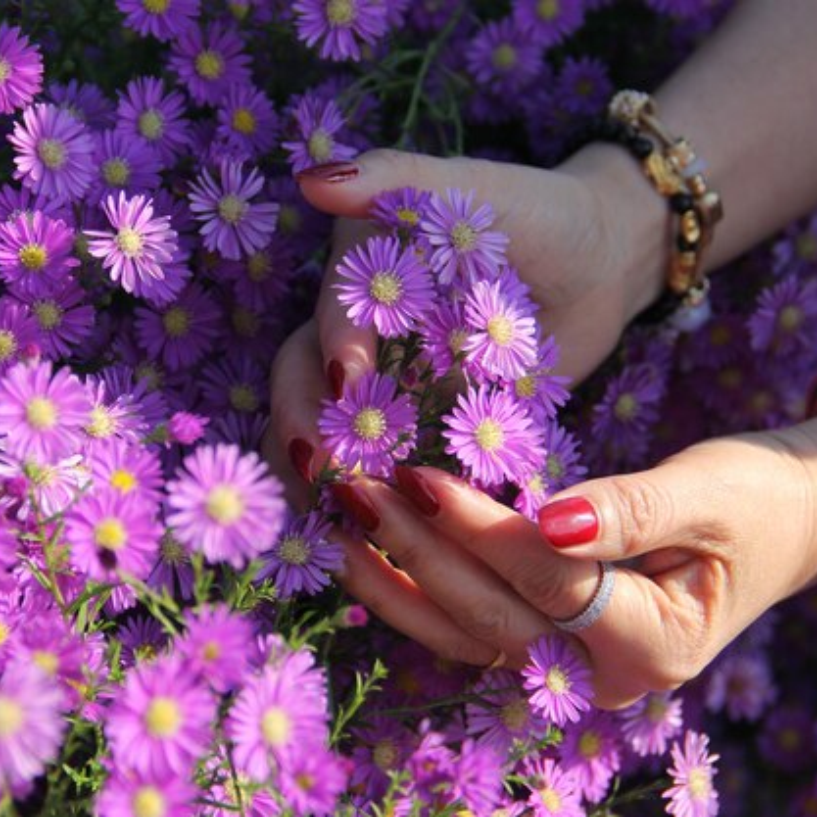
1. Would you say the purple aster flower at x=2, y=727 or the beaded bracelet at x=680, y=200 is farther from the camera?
the beaded bracelet
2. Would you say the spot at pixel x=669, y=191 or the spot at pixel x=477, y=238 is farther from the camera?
the spot at pixel x=669, y=191
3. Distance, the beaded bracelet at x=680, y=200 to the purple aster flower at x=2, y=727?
about 12.2 inches
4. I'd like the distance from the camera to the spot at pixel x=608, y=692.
about 21.8 inches
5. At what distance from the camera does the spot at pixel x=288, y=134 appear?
about 22.8 inches
